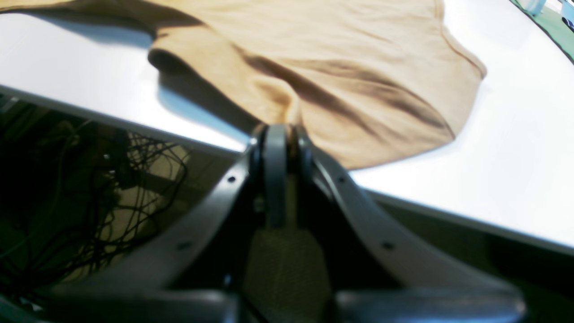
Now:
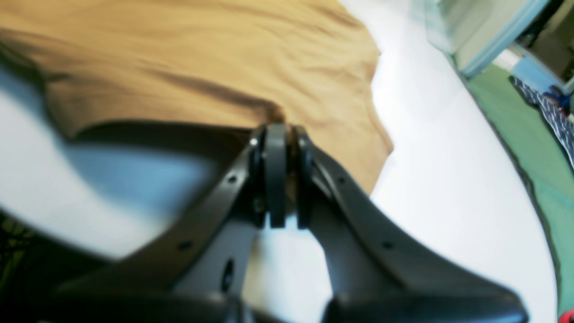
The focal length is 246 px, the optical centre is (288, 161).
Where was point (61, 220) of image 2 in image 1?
[219, 148]
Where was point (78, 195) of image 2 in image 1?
[225, 130]
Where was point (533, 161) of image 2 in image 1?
out of view
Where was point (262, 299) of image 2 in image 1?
[400, 201]
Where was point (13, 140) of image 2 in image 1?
[165, 97]
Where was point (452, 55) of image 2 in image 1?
out of view
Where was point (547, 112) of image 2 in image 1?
out of view
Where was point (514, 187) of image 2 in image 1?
out of view
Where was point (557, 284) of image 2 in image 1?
out of view
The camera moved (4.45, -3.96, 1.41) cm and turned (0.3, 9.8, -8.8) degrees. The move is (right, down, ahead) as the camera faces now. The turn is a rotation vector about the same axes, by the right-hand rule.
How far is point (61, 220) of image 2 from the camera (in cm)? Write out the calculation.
In image 1: (219, 148)
Lens distortion: small
Corrected for the turn = (219, 148) rotated by (-0.3, -9.8, 8.8) degrees = (174, 134)
Disparity in x = 174 − 61 = 113 px
Pixels from centre = 174 − 288 = -114 px
Depth = (focal length × move right − pixels from centre × move ahead) ÷ disparity = (246 × 4.45 − (-114) × 1.41) ÷ 113 = (1094.7 − (-160.74)) ÷ 113 = 1255.44 ÷ 113 = 11.1 cm
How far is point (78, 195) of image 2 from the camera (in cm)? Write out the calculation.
In image 1: (225, 130)
Lens distortion: small
Corrected for the turn = (225, 130) rotated by (-0.3, -9.8, 8.8) degrees = (184, 116)
Disparity in x = 184 − 78 = 106 px
Pixels from centre = 184 − 288 = -104 px
Depth = (focal length × move right − pixels from centre × move ahead) ÷ disparity = (246 × 4.45 − (-104) × 1.41) ÷ 106 = (1094.7 − (-146.64)) ÷ 106 = 1241.34 ÷ 106 = 11.7 cm
